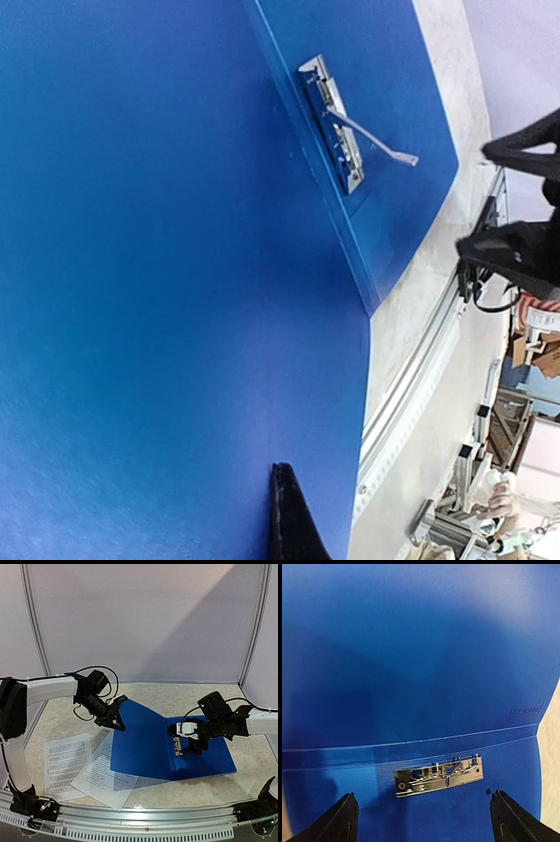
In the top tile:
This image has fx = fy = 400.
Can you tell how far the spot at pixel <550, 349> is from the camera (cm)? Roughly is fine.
approx. 359 cm
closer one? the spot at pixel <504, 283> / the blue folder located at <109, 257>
the blue folder located at <109, 257>
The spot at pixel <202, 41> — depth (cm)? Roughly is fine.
approx. 17 cm
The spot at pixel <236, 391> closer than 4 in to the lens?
no
